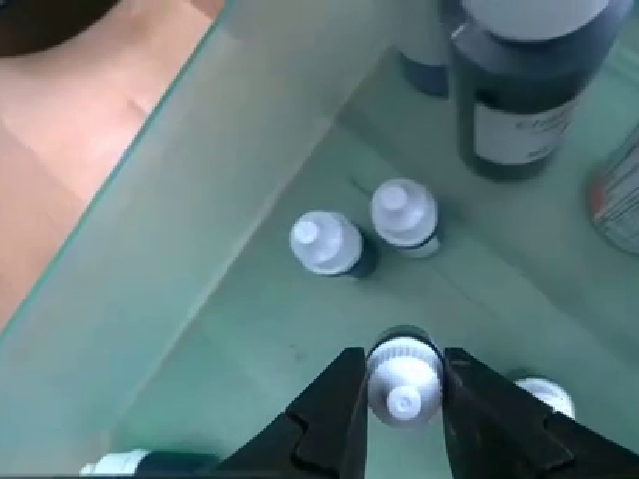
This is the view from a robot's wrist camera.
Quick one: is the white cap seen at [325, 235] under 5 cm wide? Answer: Yes.
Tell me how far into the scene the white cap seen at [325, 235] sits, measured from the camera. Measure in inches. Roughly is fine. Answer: 5
